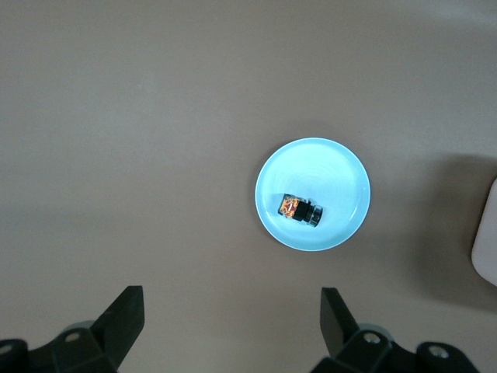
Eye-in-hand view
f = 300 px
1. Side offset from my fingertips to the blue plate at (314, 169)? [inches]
right by 4.5 inches
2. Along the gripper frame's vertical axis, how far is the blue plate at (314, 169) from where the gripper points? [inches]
up by 2.6 inches
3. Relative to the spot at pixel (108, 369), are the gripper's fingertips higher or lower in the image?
higher
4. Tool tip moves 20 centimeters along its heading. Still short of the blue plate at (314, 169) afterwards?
yes
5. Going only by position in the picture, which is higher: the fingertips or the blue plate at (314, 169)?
the blue plate at (314, 169)
